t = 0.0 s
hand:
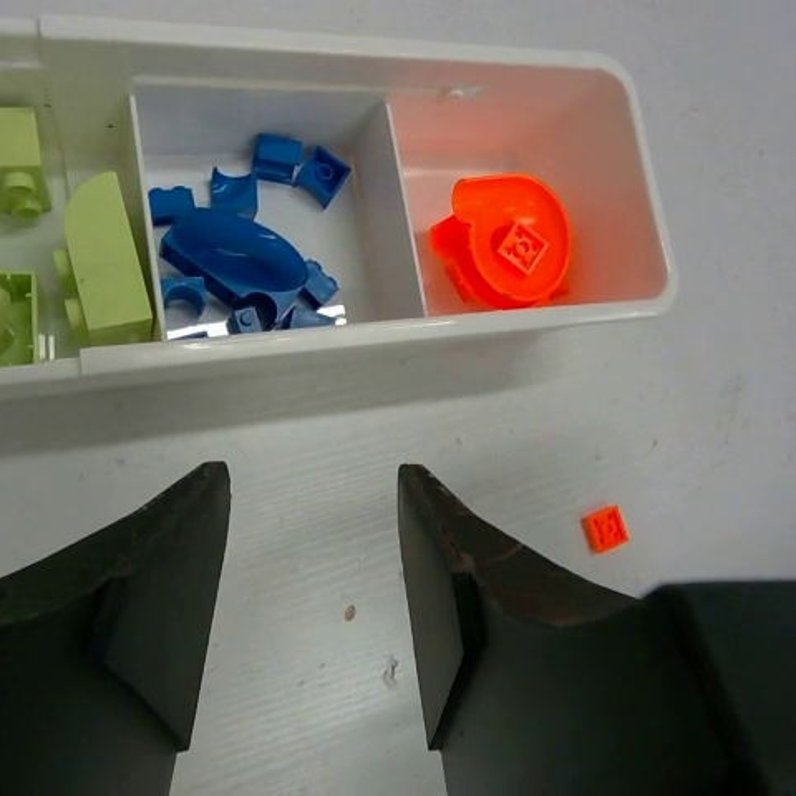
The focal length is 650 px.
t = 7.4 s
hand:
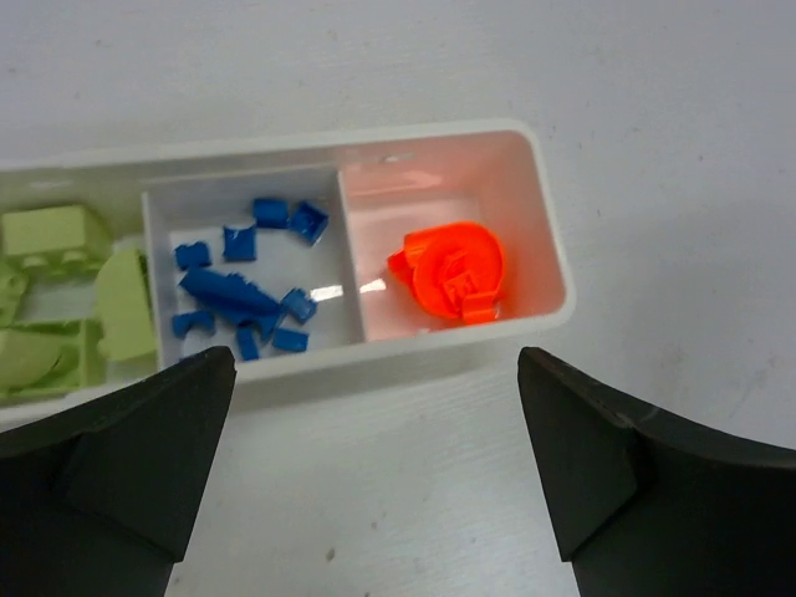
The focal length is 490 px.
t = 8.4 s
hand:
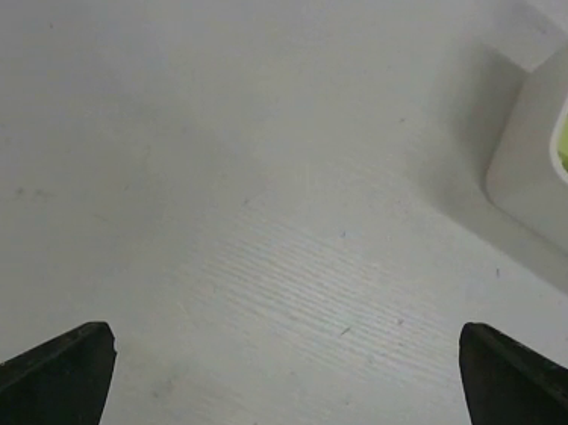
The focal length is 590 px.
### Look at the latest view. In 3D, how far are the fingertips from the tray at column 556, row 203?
Around 7.0 inches

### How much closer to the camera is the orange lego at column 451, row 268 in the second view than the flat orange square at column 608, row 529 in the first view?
1.6 inches

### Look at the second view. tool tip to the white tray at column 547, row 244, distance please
Around 4.3 inches

